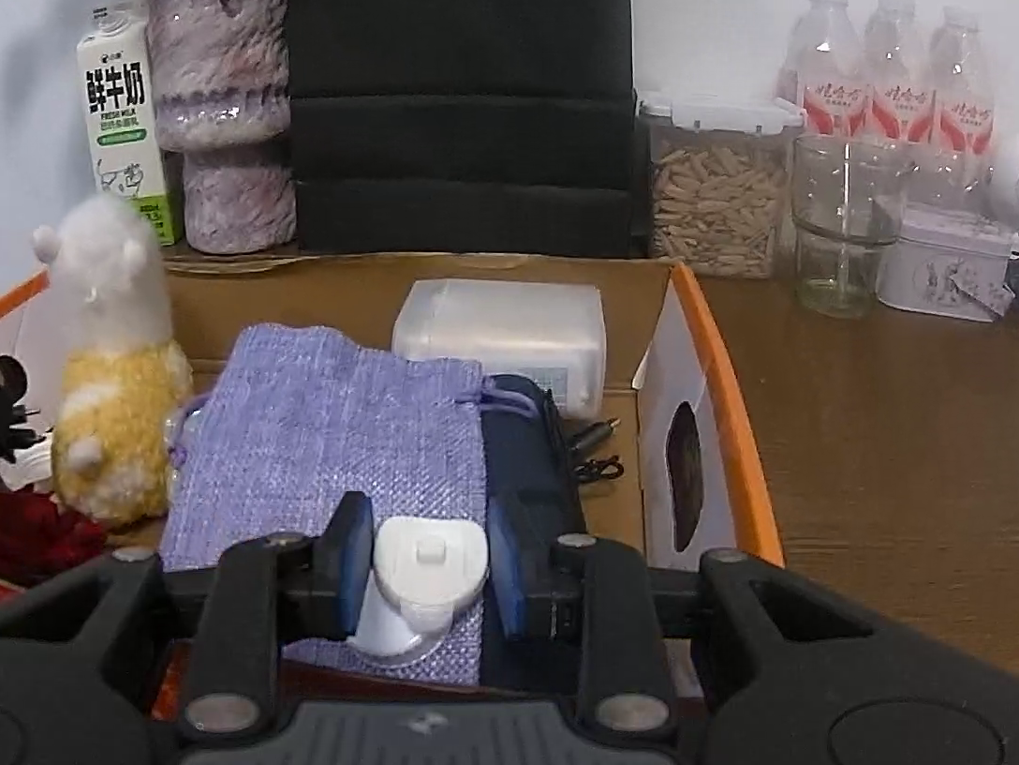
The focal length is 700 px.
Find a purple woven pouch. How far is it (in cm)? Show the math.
Pixel: (312, 417)
Endpoints: (186, 447), (481, 437)
Span in pixels = √((481 − 186)² + (447 − 437)²) = 295 px
Real span ≈ 9.6 cm
Distance from the camera = focal length × real span / span in pixels = 700 × 9.6 / 295 = 22.8 cm
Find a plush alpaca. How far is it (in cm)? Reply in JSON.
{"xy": [125, 367], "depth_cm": 26.6}
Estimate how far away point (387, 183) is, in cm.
50.8
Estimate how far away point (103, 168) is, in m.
0.58
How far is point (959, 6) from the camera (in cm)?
40.6
